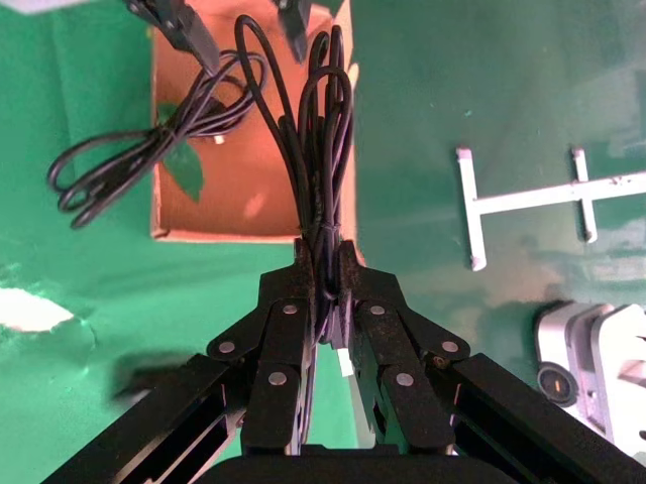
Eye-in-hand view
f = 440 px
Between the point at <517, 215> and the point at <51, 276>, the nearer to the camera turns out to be the point at <51, 276>.
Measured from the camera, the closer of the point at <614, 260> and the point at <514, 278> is the point at <514, 278>.
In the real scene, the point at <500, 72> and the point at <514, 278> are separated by 34 cm, point to point.
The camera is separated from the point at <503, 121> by 73 cm.
